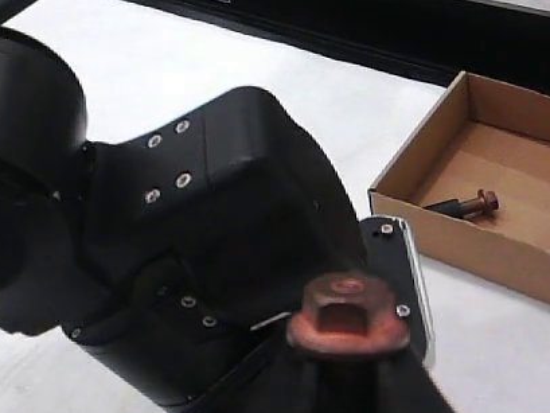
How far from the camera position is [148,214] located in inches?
7.65

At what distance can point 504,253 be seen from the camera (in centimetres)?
41.0

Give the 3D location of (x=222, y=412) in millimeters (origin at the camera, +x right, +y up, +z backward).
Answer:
(-18, -71, -235)

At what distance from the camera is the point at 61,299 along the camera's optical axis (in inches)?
8.07

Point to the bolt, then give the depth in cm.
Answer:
(346, 318), 10.4 cm

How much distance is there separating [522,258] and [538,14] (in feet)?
0.863

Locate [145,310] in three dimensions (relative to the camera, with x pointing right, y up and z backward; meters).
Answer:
(-0.040, -0.032, -0.213)

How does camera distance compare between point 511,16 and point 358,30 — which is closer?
point 511,16

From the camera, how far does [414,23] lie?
0.635 m

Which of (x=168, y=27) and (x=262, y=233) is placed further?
(x=168, y=27)

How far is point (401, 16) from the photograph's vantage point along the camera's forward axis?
0.637 m

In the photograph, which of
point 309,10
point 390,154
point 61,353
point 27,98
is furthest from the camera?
point 309,10

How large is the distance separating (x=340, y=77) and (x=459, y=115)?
0.143 metres

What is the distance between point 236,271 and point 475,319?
0.264 meters

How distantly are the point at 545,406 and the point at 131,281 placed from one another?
10.97 inches

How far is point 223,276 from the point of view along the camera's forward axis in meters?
0.207

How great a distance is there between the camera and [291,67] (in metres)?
0.639

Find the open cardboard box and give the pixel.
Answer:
[496,253]

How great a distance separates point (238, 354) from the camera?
0.772 feet
